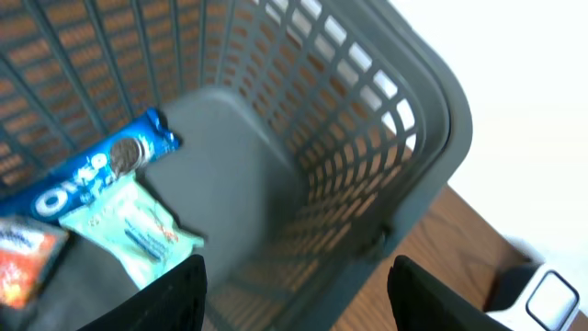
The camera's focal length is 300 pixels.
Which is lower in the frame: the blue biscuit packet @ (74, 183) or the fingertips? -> The fingertips are lower in the frame.
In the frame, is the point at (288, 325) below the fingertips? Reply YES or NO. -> YES.
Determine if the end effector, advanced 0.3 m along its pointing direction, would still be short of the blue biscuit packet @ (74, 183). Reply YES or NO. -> NO
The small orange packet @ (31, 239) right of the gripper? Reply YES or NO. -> NO
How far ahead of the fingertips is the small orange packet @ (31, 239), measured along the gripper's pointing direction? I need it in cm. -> Approx. 14.6 cm.
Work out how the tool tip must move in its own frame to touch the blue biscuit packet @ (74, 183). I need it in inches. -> You'd move 9.7 in to the left, 3.6 in down and 8.5 in forward.
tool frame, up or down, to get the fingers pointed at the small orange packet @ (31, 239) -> For pointing at the small orange packet @ (31, 239), the required vertical shift in the gripper's own frame is down.
